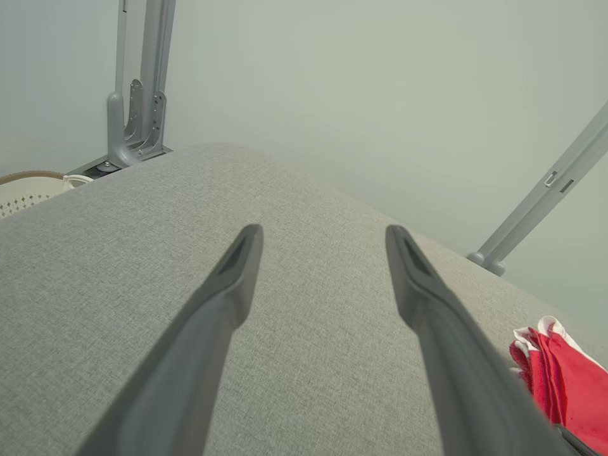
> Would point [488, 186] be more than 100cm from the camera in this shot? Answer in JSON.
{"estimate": false}
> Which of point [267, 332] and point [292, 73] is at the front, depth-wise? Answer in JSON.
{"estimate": "point [267, 332]"}
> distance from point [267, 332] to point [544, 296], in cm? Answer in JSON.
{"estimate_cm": 84.2}
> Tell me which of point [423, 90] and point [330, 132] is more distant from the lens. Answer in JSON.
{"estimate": "point [330, 132]"}
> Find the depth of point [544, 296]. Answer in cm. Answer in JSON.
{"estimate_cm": 77.3}
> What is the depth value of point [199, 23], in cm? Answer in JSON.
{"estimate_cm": 70.5}
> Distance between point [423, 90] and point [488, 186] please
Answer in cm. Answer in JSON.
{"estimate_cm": 26.4}
